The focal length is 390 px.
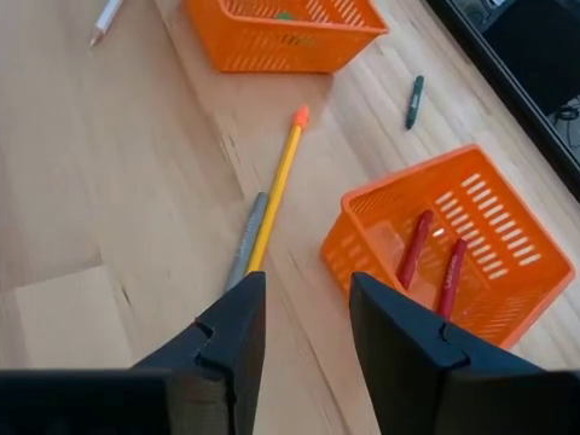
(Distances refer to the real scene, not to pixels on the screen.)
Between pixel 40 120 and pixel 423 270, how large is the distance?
26.9 cm

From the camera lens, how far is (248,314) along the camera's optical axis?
78 mm

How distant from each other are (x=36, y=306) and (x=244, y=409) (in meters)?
0.149

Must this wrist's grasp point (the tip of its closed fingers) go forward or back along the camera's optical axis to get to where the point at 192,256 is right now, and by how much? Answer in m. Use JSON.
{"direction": "forward", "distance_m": 0.111}

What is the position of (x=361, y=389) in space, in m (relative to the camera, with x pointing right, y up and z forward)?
(0.041, -0.099, 0.225)

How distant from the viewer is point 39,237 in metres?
0.190

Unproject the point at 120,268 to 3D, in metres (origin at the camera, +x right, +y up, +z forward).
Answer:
(-0.088, -0.027, 0.200)

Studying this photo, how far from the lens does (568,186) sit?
448 millimetres

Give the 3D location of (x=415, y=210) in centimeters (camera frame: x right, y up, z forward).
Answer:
(9.8, 0.5, 31.3)

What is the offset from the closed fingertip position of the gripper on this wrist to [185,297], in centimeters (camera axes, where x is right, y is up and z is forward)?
(-6.2, -2.3, 9.8)

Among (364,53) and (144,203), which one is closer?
(144,203)

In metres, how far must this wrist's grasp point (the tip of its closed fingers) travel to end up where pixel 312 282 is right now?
0.138

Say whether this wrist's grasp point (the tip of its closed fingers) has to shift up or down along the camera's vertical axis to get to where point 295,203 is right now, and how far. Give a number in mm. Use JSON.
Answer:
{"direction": "up", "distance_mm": 29}

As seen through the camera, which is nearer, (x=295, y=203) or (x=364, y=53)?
(x=295, y=203)

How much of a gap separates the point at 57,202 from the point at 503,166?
1.328 ft

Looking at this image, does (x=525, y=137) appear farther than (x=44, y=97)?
Yes

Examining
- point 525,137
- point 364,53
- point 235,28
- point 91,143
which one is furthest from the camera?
point 525,137

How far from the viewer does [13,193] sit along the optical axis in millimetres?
195

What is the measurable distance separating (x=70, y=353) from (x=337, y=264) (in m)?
0.150

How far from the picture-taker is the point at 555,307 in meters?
0.337

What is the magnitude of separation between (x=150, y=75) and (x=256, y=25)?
81 mm

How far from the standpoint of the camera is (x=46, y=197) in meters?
0.201

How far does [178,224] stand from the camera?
0.742 feet

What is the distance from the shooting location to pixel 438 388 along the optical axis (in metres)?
0.063

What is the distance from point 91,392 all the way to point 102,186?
8.09 inches

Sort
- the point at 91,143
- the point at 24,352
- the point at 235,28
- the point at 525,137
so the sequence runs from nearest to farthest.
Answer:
1. the point at 24,352
2. the point at 91,143
3. the point at 235,28
4. the point at 525,137

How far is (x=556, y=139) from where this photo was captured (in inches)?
17.85
